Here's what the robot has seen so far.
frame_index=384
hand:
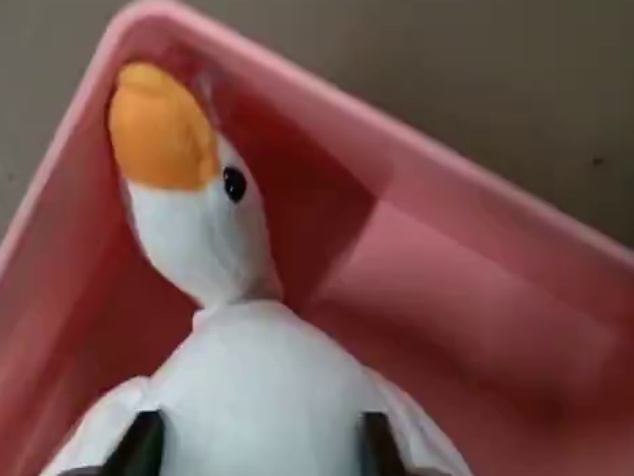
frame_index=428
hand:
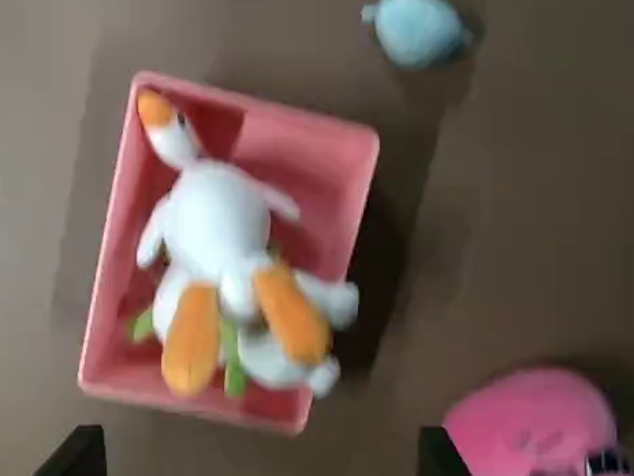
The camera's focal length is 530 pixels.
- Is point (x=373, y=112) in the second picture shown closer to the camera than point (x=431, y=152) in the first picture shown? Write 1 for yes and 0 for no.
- 0
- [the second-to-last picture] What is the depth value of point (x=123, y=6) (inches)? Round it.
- ~9 inches
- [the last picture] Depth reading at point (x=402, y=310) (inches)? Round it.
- ~26 inches
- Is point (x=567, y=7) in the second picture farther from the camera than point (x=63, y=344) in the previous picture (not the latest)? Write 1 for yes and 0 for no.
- 1
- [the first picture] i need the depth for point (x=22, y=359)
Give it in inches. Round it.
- ~7 inches
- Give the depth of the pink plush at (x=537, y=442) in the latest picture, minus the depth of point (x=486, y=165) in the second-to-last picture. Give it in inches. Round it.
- 12 inches
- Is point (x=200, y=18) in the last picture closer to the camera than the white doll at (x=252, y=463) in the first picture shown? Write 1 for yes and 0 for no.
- 0
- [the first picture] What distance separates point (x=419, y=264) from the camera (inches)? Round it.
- ~10 inches
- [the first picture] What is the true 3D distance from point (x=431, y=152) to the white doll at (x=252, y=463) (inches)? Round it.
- ~4 inches
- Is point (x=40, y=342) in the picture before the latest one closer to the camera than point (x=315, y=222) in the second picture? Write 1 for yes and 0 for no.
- 1
